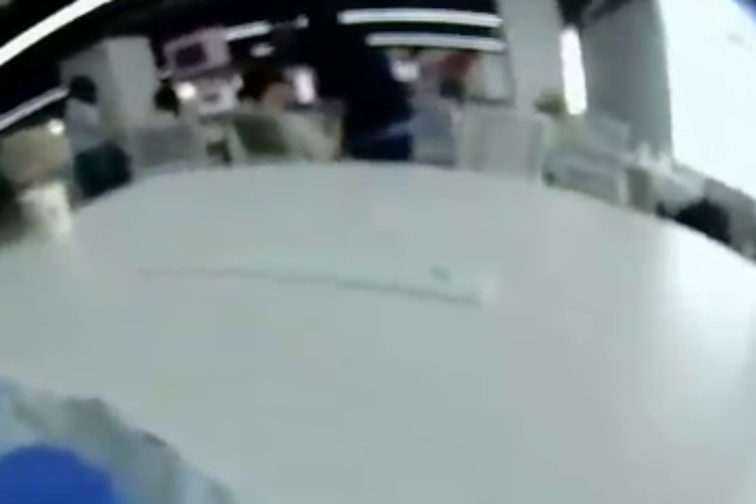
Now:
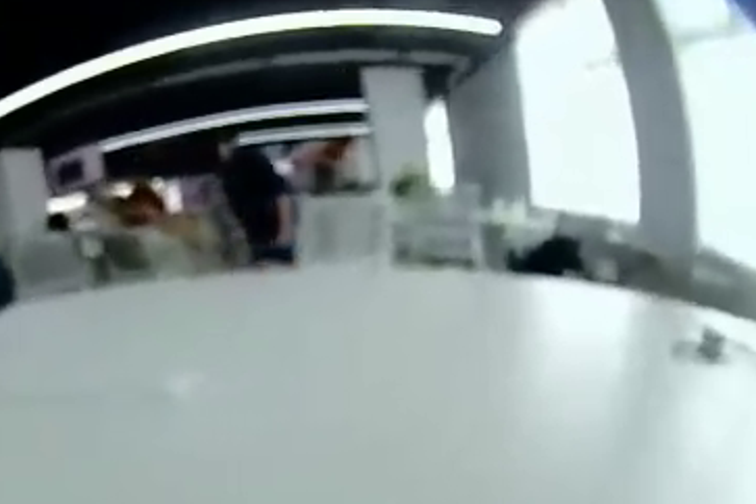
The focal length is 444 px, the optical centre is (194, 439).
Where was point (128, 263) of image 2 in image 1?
[260, 145]
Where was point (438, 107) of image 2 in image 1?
[572, 37]
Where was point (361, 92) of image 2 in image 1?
[495, 8]
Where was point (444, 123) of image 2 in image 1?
[578, 55]
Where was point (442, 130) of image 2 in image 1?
[576, 61]
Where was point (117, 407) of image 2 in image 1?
[414, 305]
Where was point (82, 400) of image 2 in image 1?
[346, 287]
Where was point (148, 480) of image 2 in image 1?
[542, 442]
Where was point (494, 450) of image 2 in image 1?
out of view
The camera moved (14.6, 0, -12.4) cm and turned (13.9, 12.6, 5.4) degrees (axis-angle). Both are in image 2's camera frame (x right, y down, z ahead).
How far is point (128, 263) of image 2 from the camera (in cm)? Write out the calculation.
Same point in image 1: (260, 145)
Lens distortion: too large to triangulate
Depth ≈ 230.5 cm
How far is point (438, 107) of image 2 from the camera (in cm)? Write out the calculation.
Same point in image 1: (572, 37)
Lens distortion: too large to triangulate
Depth ≈ 347.7 cm
